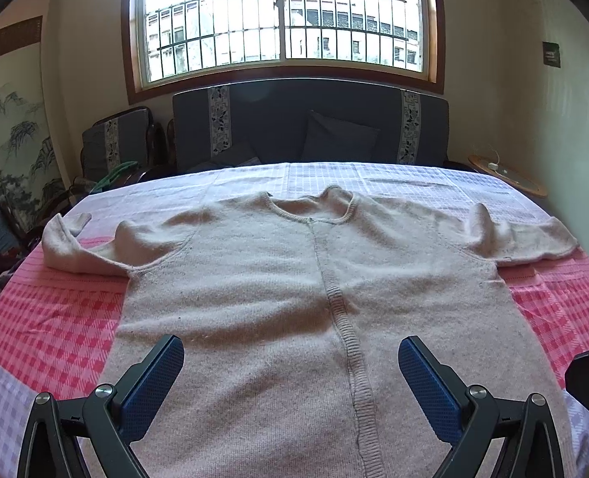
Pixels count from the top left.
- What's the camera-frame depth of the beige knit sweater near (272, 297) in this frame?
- ~23.4 centimetres
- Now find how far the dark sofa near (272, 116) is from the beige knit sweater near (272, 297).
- ~115.9 centimetres
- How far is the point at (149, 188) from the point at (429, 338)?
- ~59.8 centimetres
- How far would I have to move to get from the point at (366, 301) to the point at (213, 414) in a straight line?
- ~16.8 centimetres
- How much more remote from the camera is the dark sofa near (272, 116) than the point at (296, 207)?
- ~78.6 centimetres
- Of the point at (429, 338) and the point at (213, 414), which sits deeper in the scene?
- the point at (429, 338)
